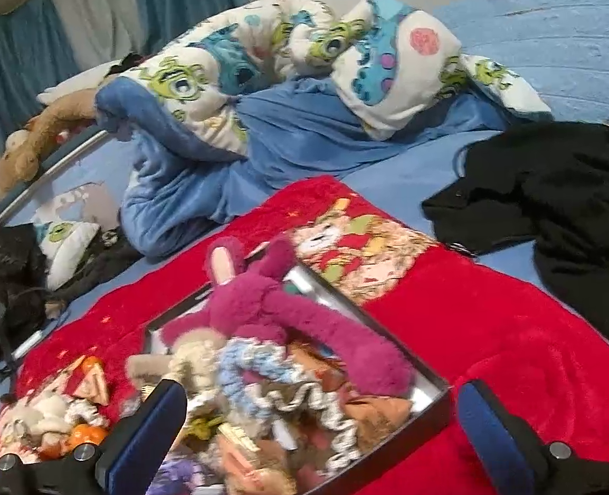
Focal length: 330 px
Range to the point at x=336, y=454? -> It's roughly 5.9 in from the lens.
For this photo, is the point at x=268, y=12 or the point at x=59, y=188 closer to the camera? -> The point at x=268, y=12.
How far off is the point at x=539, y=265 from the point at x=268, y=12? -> Somewhere around 42.5 in.
